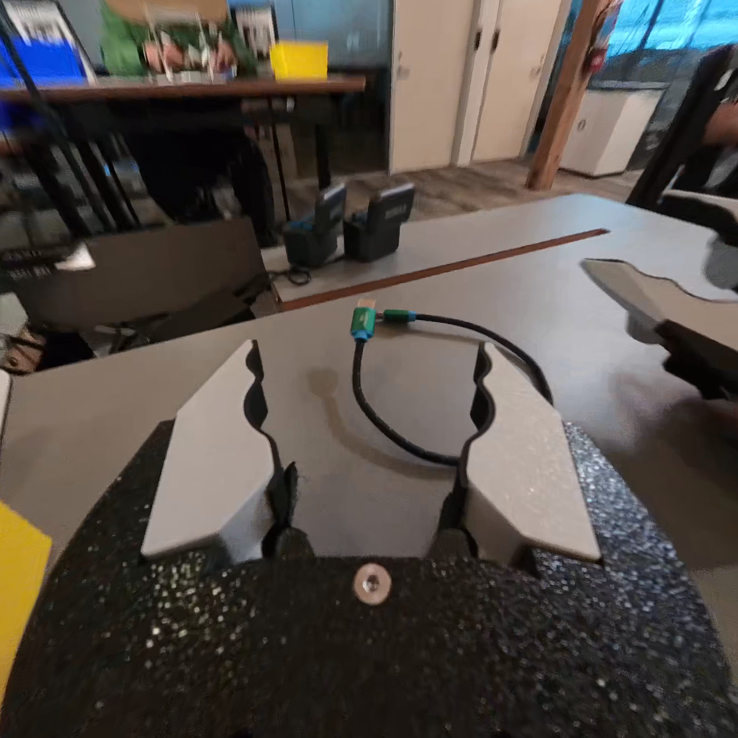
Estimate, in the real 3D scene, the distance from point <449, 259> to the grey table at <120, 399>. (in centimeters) 40.5
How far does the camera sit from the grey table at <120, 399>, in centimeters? 25.0
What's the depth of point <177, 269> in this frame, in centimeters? 37.0
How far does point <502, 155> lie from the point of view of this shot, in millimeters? 4289
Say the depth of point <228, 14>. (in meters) 1.671
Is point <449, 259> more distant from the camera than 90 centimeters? no
